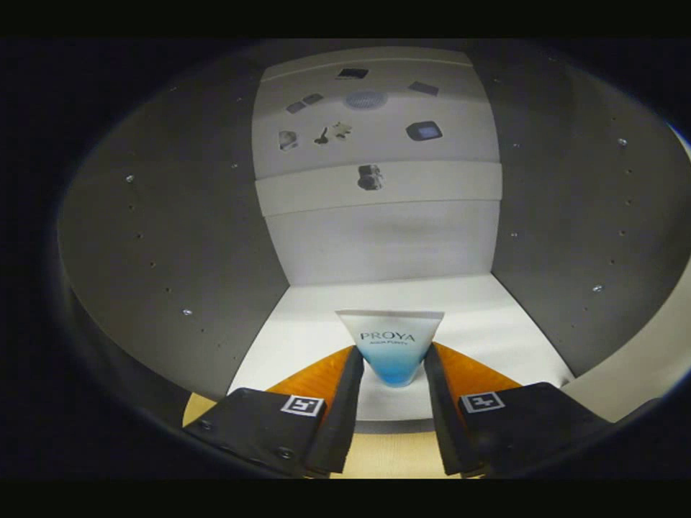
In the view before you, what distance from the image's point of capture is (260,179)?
1.104 ft

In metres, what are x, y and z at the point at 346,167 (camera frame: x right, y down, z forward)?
(-0.003, -0.147, 0.311)

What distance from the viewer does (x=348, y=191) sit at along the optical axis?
0.324 m

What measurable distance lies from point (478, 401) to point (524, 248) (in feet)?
0.835

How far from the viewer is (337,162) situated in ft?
1.016

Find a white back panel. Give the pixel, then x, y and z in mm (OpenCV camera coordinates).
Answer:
(386,241), at (61, -31, 349)

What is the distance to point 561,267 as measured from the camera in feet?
0.507

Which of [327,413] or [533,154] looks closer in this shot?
[327,413]

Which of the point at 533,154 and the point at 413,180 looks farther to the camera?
the point at 413,180

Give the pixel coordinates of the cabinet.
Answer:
(636, 250)

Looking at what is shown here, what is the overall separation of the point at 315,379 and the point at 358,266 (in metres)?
0.284

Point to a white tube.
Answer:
[390, 332]

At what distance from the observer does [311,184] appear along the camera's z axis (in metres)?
0.328

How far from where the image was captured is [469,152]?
26.6 centimetres

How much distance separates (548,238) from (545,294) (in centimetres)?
7.1

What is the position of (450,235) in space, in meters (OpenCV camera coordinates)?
(0.155, -0.042, 0.327)

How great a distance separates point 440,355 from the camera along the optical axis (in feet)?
0.366

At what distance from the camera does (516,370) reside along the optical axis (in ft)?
0.511

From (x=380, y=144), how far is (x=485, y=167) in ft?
0.503

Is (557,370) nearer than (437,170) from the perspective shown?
Yes
